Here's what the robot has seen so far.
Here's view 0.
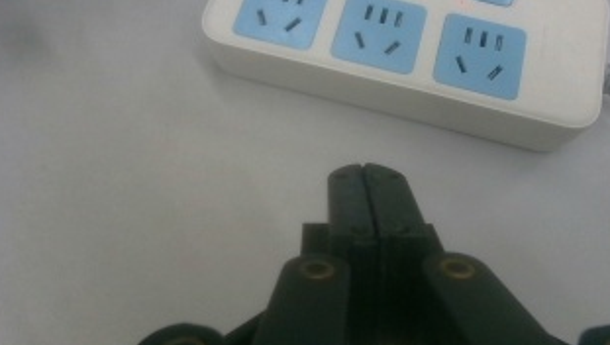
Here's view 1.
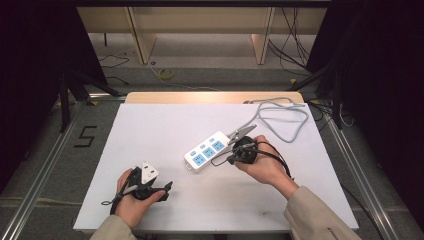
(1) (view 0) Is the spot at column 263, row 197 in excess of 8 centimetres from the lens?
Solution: Yes
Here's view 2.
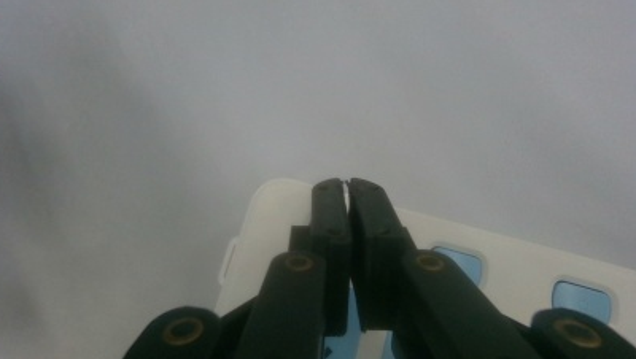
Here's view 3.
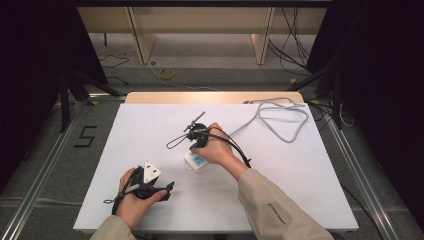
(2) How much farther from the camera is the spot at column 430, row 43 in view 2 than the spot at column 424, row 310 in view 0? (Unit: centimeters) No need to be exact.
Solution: 10
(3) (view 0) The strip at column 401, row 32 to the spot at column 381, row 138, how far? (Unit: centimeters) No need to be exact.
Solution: 5
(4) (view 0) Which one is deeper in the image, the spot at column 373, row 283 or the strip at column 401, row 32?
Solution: strip at column 401, row 32
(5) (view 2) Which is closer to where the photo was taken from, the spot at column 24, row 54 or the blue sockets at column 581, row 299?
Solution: blue sockets at column 581, row 299
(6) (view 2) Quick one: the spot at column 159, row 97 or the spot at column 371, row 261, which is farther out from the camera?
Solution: spot at column 159, row 97
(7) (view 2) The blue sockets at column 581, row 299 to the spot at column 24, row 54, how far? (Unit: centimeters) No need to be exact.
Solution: 27
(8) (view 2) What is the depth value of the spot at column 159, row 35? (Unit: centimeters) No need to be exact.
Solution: 18
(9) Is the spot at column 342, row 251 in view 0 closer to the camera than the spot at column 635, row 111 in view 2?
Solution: Yes
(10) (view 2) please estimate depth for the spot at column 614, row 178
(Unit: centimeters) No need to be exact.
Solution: 15
